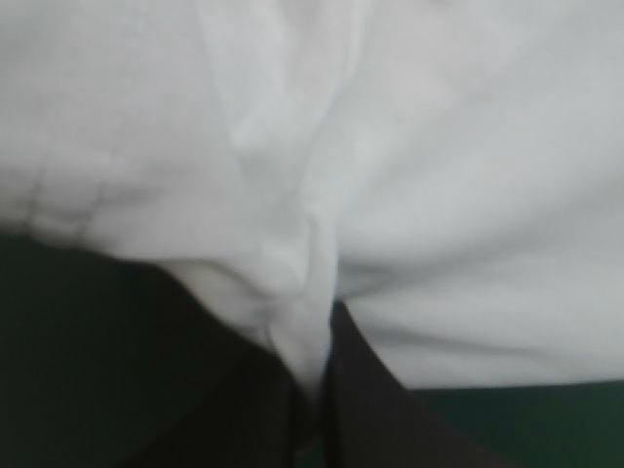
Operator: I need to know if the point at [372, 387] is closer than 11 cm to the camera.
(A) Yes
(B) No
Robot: (A) Yes
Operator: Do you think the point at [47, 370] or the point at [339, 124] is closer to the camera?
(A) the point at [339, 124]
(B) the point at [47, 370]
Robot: (A) the point at [339, 124]
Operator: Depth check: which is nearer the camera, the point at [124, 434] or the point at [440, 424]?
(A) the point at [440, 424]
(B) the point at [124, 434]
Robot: (A) the point at [440, 424]
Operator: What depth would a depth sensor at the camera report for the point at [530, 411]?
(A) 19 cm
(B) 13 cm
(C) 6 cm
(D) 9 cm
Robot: (B) 13 cm
